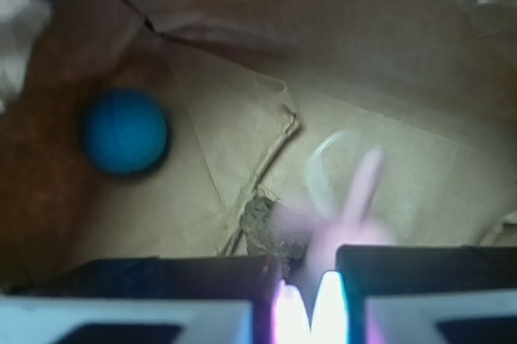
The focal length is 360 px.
Grasp planning: width of the blue ball? Report lengths in cm. No need to be exact. Just the number.
Answer:
4
Quick one: depth of the blue ball? Report lengths in cm. No need to be exact. Just the number.
Answer:
16
From this vantage point, how far off is the pink bunny? Report lengths in cm. No need to be exact. Just the number.
Answer:
17
